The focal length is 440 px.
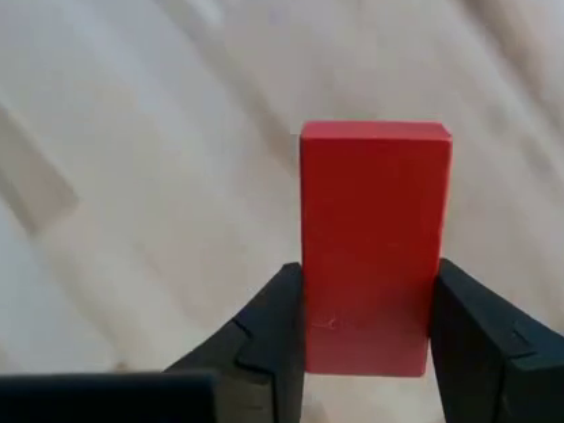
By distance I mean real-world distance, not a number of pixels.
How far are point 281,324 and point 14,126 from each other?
184 millimetres

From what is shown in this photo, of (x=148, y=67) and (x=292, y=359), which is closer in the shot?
(x=292, y=359)

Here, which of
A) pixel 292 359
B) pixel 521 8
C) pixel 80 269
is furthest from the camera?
pixel 80 269

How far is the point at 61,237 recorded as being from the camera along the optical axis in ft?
0.695

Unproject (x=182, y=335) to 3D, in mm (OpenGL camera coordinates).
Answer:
(-47, -59, -214)

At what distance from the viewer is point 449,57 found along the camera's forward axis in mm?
180

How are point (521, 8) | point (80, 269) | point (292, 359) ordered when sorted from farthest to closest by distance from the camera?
point (80, 269) → point (521, 8) → point (292, 359)

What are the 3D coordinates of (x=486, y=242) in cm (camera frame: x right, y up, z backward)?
(9.2, -1.4, -19.2)

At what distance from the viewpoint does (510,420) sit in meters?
0.060

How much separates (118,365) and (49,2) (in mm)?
167

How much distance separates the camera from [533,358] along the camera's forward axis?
5.9 centimetres

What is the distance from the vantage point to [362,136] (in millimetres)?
84

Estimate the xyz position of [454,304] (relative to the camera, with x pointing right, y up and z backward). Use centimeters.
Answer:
(3.3, -1.7, -8.0)

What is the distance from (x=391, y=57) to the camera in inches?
7.20

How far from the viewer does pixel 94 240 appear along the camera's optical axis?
8.29 inches

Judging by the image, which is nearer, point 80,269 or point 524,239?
point 524,239

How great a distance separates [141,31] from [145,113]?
3.4 cm

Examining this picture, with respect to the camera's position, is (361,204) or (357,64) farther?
(357,64)

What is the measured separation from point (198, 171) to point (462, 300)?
14.4 cm

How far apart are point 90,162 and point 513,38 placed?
0.192 metres

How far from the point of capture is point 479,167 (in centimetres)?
18.6

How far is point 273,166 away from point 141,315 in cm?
9.5

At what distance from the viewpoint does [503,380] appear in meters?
0.061
